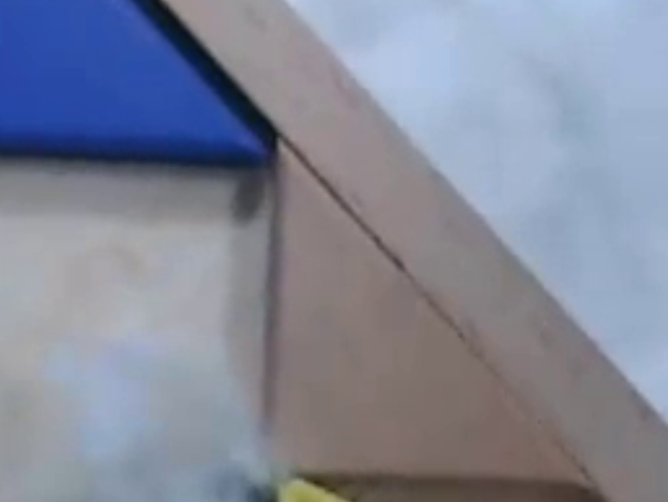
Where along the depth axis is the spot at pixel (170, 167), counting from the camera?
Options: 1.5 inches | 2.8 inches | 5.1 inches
5.1 inches
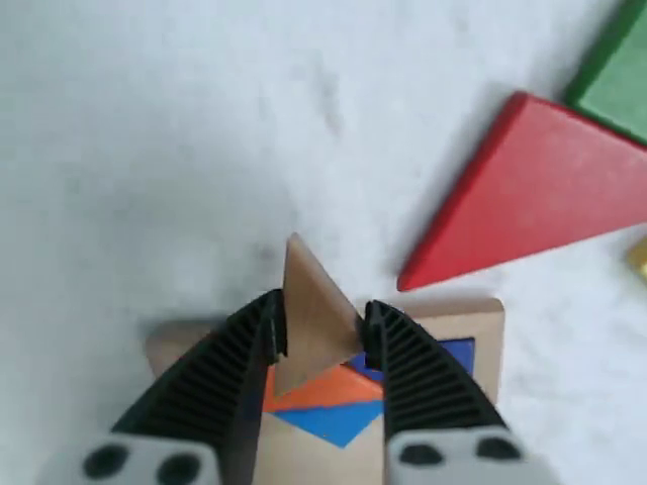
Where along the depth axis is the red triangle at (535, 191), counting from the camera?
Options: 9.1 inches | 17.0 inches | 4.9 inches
4.9 inches
